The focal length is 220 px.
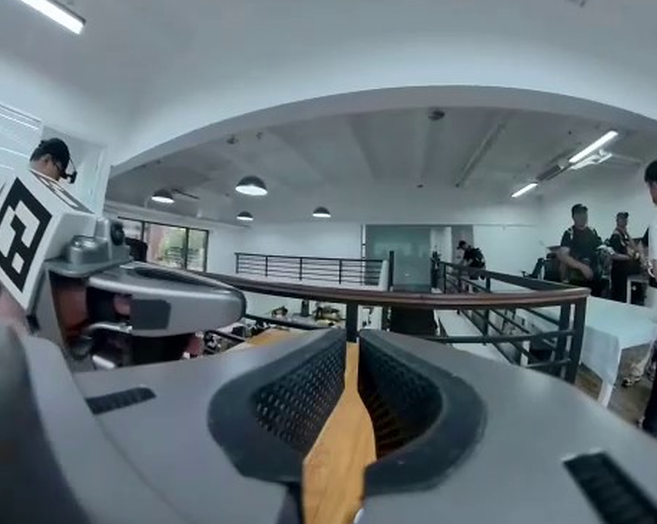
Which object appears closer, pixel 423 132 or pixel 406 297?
pixel 406 297

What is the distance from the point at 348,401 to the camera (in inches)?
24.95

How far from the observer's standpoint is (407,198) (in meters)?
6.183

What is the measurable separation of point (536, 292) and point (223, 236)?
29.415 feet

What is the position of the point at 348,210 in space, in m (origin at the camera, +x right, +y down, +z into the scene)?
(0.634, -1.667, 6.829)

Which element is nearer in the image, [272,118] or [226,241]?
[272,118]

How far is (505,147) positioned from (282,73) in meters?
4.673

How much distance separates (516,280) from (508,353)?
2.968ft

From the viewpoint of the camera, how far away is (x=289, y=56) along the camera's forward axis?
125.5 centimetres

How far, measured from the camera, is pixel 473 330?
108.68 inches

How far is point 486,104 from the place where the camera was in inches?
37.17

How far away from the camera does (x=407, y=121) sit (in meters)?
3.203

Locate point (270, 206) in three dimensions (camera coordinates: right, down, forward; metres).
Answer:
(-2.079, -1.954, 7.512)

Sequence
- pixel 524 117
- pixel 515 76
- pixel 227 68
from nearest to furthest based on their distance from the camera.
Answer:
pixel 515 76
pixel 227 68
pixel 524 117

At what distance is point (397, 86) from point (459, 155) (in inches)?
169.00

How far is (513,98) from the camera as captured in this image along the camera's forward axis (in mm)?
816

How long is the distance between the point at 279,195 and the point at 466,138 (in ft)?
19.804

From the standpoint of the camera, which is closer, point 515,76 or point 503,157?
point 515,76

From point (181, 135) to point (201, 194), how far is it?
179.05 inches

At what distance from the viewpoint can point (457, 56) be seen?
845 mm

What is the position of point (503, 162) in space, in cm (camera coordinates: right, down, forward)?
(425.3, -231.4, 389.6)

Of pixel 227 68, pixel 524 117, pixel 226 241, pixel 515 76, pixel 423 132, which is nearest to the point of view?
pixel 515 76

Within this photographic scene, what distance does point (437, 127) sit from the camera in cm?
320.5
